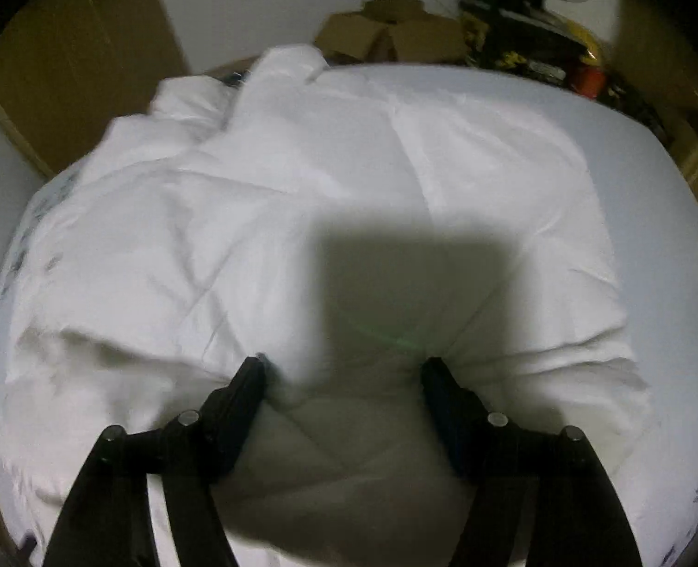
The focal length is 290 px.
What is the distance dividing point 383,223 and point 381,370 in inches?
3.26

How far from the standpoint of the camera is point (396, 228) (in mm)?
158

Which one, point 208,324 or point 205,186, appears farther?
point 205,186

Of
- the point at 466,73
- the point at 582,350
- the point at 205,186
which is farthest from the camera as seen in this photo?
the point at 466,73

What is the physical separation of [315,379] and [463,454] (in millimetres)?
76

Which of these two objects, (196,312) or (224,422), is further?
(196,312)

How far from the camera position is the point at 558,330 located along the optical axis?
0.381 ft

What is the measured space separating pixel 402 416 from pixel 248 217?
0.16 metres

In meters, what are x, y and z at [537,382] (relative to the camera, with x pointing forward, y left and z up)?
(0.104, -0.087, -0.045)

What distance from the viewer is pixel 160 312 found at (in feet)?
0.52

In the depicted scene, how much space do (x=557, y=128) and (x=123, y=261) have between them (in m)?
0.43

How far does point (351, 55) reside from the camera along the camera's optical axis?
2.501 feet

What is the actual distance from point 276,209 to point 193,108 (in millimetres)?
190

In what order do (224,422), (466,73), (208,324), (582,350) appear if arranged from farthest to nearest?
(466,73) → (208,324) → (582,350) → (224,422)

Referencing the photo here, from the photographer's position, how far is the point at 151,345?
14.8cm

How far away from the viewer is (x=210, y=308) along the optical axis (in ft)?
0.52

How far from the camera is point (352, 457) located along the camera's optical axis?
9.7 cm

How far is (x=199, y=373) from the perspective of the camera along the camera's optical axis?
0.14 metres

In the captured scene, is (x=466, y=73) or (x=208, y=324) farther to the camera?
(x=466, y=73)

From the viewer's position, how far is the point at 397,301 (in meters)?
0.14

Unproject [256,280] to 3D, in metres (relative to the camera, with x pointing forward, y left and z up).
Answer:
(0.156, 0.053, 0.002)

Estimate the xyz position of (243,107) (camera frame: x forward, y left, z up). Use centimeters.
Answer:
(23.3, 10.5, 17.8)

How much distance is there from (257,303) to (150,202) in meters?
0.15
